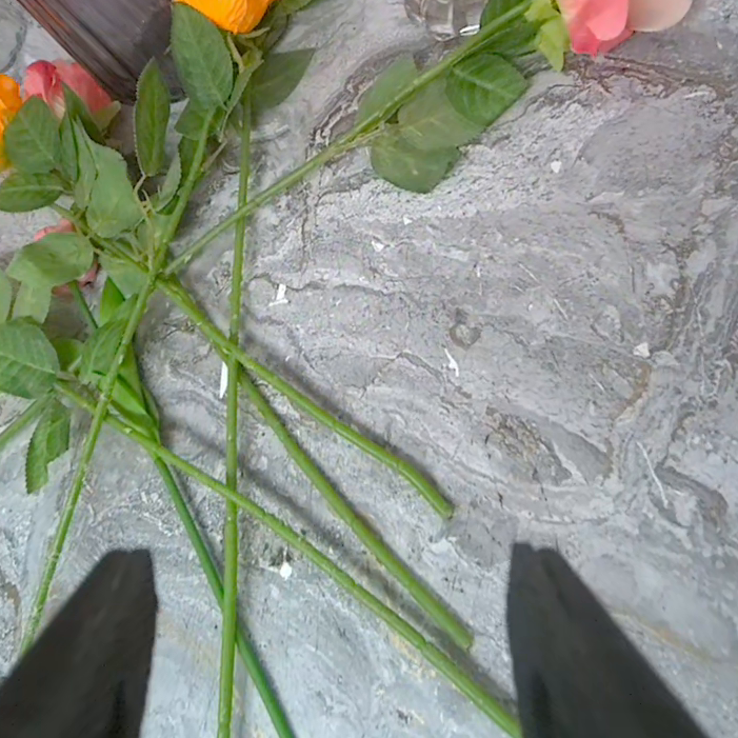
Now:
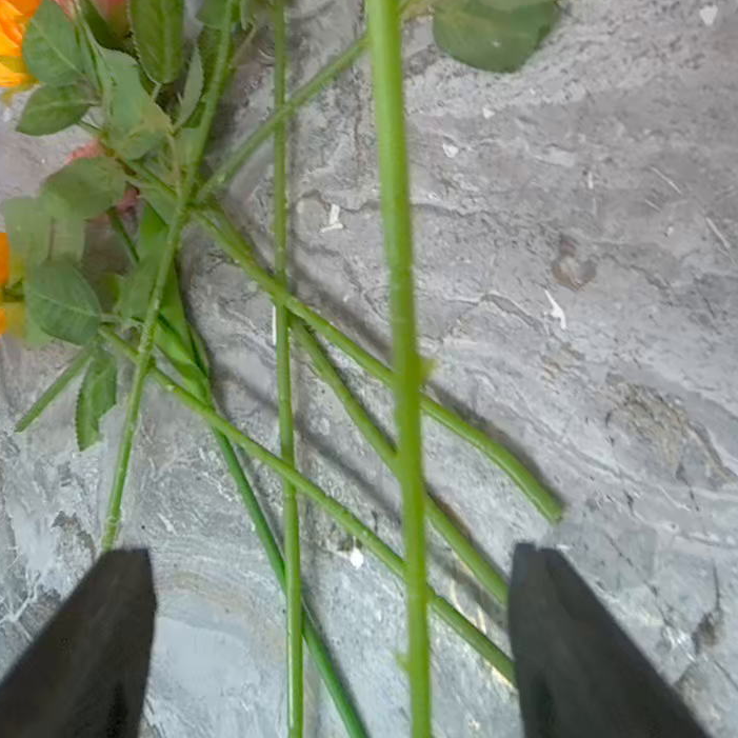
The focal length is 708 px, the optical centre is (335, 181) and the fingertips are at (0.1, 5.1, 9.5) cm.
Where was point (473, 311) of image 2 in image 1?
[390, 365]
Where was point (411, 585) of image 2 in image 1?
[339, 584]
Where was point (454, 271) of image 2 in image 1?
[377, 335]
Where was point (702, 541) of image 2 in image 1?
[548, 522]
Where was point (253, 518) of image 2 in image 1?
[193, 547]
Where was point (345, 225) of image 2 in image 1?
[290, 300]
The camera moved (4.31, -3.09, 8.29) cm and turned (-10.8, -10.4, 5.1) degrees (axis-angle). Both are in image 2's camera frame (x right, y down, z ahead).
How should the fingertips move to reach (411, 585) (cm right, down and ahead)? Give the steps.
In image 1: (339, 584)
Lens distortion: small
With the camera's turn undone = (339, 584) rotated by (10.8, 10.4, -5.1) degrees = (492, 422)
Parallax in y = 422 - 585 = -163 px
Pixels from centre = 422 - 181 = 241 px
Depth = (focal length · move down - pixels from centre · move ahead) / parallax = (708 · (-3.09) - 241 · 8.29) / (-163) = (-2187.72 - 1997.89) / (-163) = -4185.61 / (-163) = 25.7 cm
Right of the camera ≈ 2.8 cm
Down from the camera ≈ 13.7 cm
Offset = (right, down, depth) - fingertips = (2.8, 13.7, 25.7) - (0.1, 5.1, 9.5) = (2.7, 8.6, 16.2) cm
Would the fingertips close on that exact spot? no
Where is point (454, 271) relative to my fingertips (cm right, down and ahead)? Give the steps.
In image 1: (377, 335)
Lens distortion: small, but non-square pixels can throw off triangulation
Estimated depth ≈ 26.5 cm
Right of the camera ≈ 4.4 cm
Down from the camera ≈ 3.1 cm
Offset = (right, down, depth) - fingertips = (4.4, 3.1, 26.5) - (0.1, 5.1, 9.5) = (4.3, -2.0, 17.0) cm
Would the fingertips close on that exact spot? no
